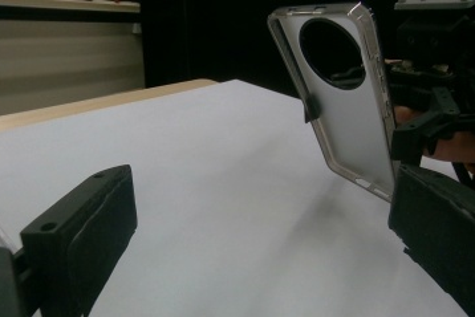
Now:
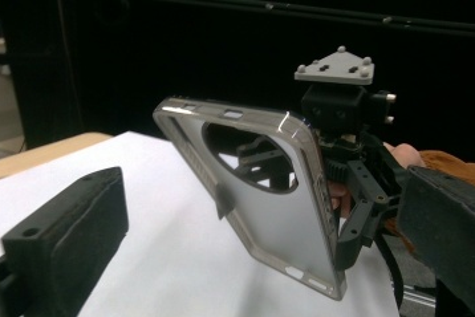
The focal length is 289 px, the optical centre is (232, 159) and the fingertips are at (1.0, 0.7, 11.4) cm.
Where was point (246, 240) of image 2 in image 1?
[326, 153]
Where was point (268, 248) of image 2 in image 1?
[344, 163]
